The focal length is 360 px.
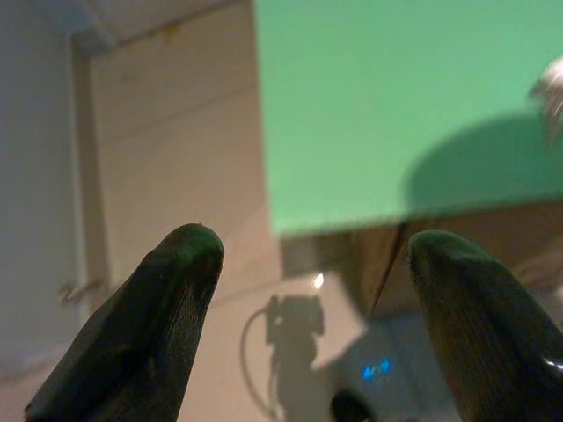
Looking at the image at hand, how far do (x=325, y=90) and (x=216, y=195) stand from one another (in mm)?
567

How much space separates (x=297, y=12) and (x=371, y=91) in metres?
0.124

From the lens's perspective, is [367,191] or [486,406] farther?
[367,191]

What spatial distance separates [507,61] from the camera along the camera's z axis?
269 mm

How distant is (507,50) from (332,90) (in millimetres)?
136

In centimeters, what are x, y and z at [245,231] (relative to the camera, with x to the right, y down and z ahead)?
(-8.3, 4.3, 79.5)

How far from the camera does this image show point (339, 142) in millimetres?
267

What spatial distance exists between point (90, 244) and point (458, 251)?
0.843 metres

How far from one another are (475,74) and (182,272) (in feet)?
0.930

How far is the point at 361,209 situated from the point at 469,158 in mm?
82

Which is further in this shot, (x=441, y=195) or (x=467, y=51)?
(x=467, y=51)

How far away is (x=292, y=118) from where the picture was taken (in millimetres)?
285

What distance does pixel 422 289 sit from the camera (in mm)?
94

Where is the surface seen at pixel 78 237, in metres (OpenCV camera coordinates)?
(-0.439, 0.054, 0.763)

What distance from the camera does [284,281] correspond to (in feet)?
2.468

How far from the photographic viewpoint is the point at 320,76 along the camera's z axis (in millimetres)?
299

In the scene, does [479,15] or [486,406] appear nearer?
[486,406]

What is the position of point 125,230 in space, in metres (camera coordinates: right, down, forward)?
(-0.369, 0.043, 0.833)

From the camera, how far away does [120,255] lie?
2.681 ft

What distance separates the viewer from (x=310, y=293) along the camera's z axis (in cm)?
73.6

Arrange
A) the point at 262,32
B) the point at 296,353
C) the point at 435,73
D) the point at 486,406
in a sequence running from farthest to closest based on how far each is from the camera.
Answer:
the point at 296,353 > the point at 262,32 > the point at 435,73 > the point at 486,406

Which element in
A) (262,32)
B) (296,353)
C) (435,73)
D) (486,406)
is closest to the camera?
(486,406)

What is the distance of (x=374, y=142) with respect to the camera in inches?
10.28
